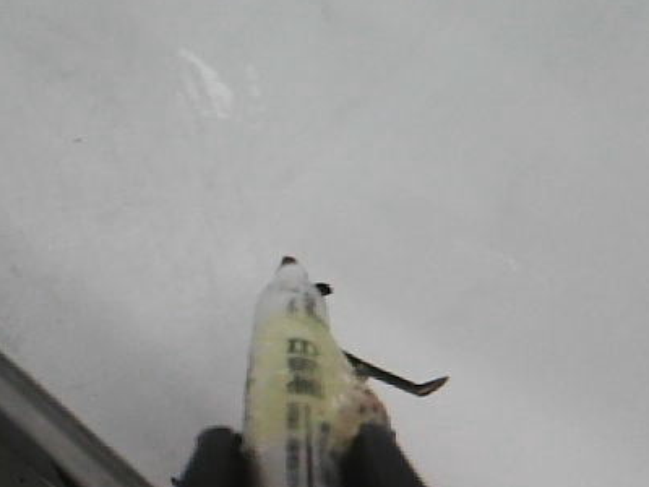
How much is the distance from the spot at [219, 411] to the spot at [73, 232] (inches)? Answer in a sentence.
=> The direct distance between the spot at [219, 411] and the spot at [73, 232] works out to 3.5 in.
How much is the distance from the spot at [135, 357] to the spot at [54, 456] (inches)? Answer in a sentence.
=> The direct distance between the spot at [135, 357] and the spot at [54, 456] works out to 2.1 in.
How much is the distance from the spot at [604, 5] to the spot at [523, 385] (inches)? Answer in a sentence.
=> The direct distance between the spot at [604, 5] and the spot at [523, 385] works out to 4.5 in.
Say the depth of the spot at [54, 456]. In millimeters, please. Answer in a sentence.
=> Measured from the camera, the spot at [54, 456] is 307 mm away.
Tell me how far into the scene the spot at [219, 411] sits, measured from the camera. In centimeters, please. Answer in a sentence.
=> Looking through the camera, the spot at [219, 411] is about 28.5 cm away.
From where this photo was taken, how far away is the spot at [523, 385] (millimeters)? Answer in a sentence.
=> Relative to the camera, the spot at [523, 385] sits at a depth of 245 mm.
